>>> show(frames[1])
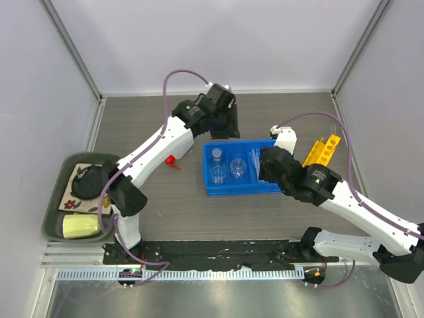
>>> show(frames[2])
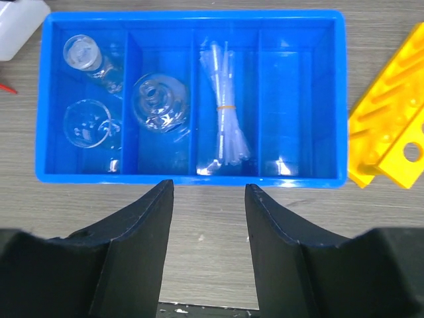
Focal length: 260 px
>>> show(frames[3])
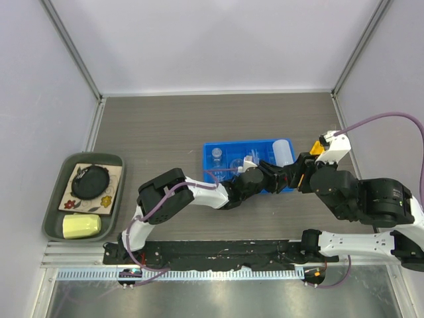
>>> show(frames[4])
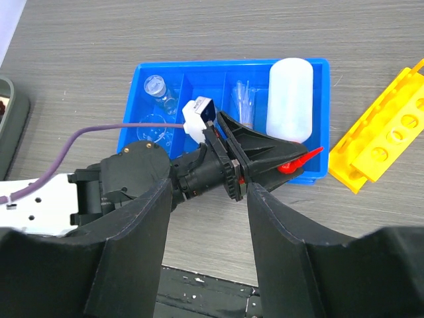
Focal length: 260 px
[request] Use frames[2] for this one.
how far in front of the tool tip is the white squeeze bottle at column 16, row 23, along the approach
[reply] Around 28.1 cm.
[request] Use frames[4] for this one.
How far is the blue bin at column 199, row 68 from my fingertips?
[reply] Around 36.5 cm.
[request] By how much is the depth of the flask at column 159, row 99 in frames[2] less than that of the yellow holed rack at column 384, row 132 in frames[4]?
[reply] 7.0 cm.
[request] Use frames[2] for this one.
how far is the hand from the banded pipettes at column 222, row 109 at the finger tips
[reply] Around 20.7 cm.
